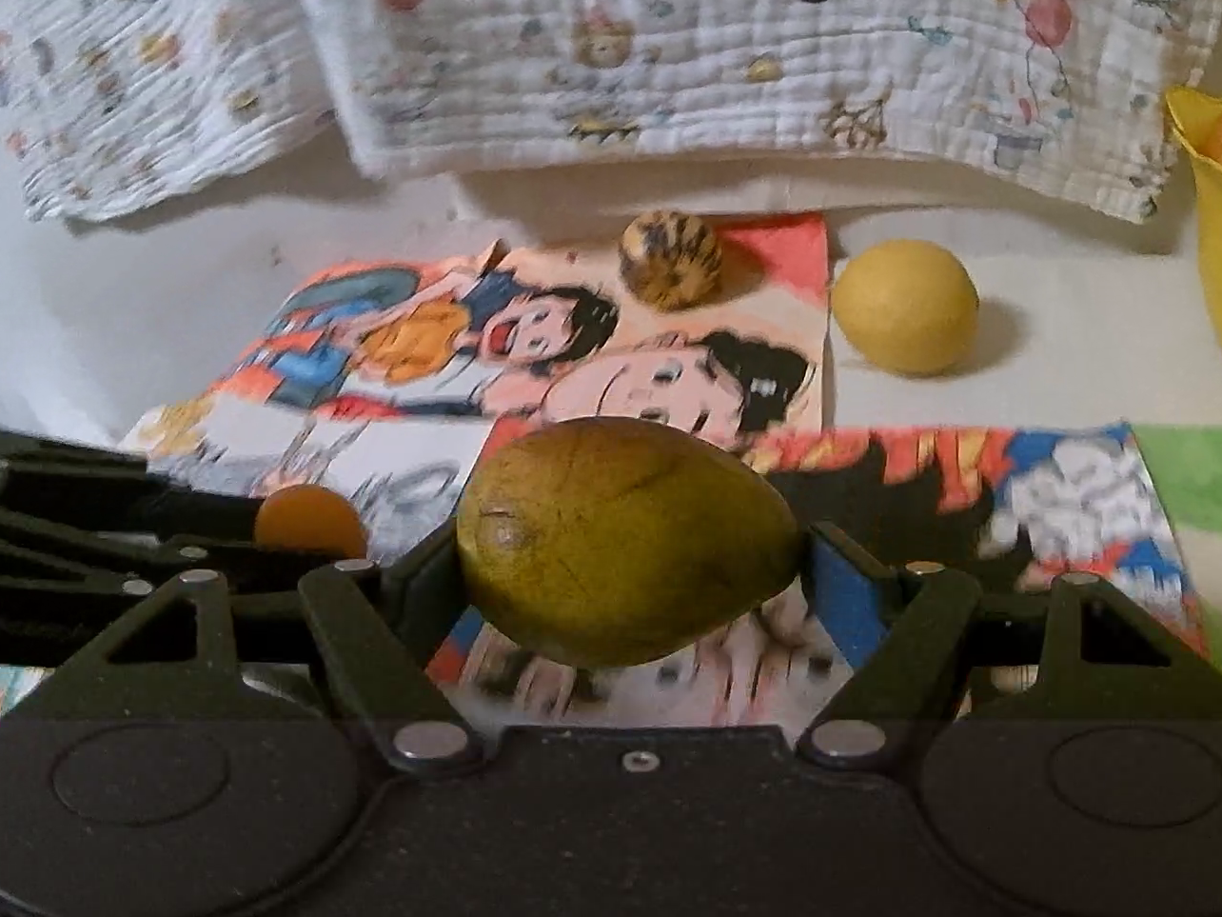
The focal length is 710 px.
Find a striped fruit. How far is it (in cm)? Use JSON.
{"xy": [670, 259], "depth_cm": 35.0}
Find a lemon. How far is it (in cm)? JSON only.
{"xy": [904, 306], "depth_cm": 27.8}
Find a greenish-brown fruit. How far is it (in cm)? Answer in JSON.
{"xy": [628, 540], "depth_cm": 11.1}
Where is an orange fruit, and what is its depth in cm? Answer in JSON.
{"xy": [308, 518], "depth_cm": 18.5}
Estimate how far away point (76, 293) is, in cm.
62.8
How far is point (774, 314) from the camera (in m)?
0.352
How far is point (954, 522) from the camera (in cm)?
22.1
